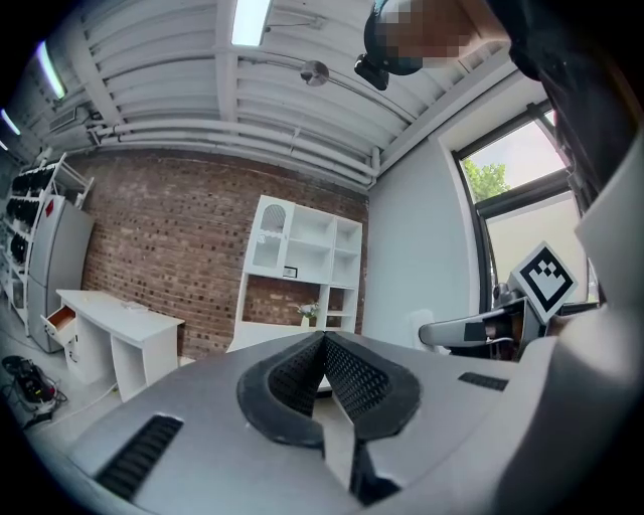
the point at (235,150) distance from viewpoint (centimetres):
132
the point at (417,214) camera range (centimetres):
129
estimated depth of the point at (347,179) (centimetres):
177
